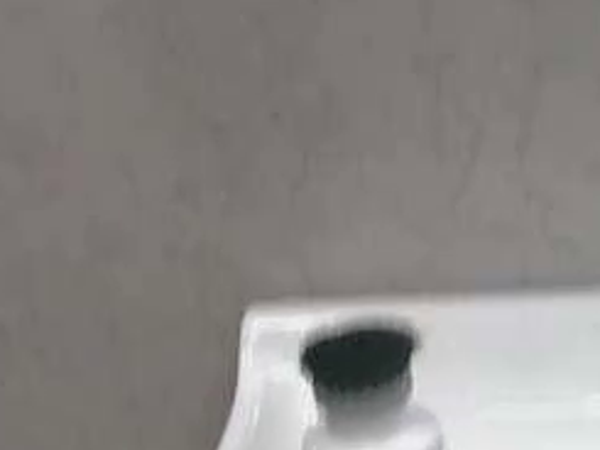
Query: Looking at this picture, how long is the black cap?
Result: approx. 0.028 m
